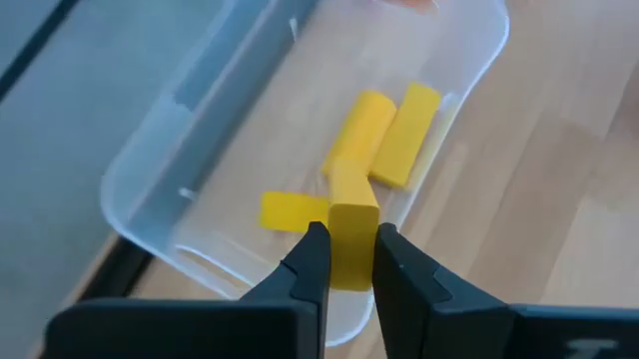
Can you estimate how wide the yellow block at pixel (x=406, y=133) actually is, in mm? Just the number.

25

